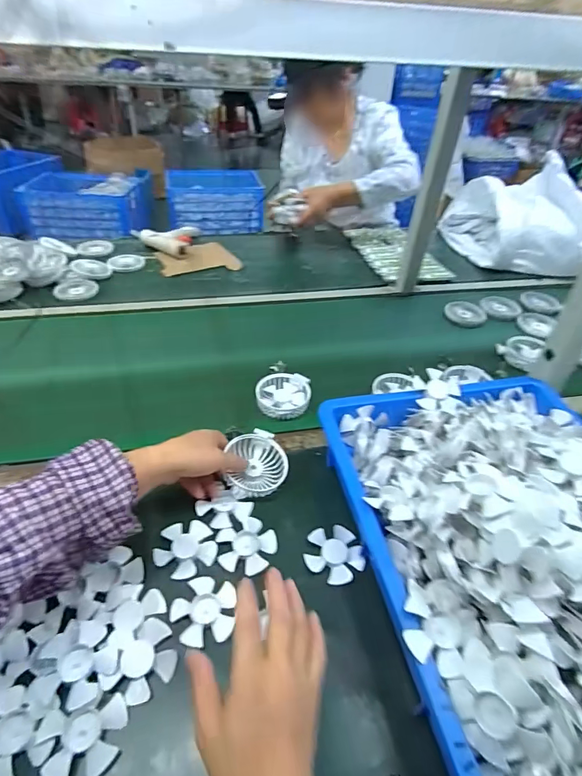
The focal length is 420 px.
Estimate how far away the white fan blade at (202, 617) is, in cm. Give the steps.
Edges: (202, 576), (202, 648)
Physical size ≈ 7.9 cm
Apparent size = 648 - 576 = 72 px
Depth = focal length × physical size / apparent size = 420 × 7.9 / 72 = 46.1 cm
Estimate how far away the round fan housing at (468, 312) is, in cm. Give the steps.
Edges: (443, 310), (487, 319)
Physical size ≈ 10.6 cm
Apparent size = √((487 - 443)² + (319 - 310)²) = 45 px
Depth = focal length × physical size / apparent size = 420 × 10.6 / 45 = 98.9 cm
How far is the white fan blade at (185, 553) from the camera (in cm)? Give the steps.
Edges: (152, 550), (217, 550)
Physical size ≈ 7.8 cm
Apparent size = 217 - 152 = 65 px
Depth = focal length × physical size / apparent size = 420 × 7.8 / 65 = 50.4 cm
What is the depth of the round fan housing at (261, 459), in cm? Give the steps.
Edges: (255, 429), (255, 498)
Physical size ≈ 9.8 cm
Apparent size = 498 - 429 = 69 px
Depth = focal length × physical size / apparent size = 420 × 9.8 / 69 = 59.7 cm
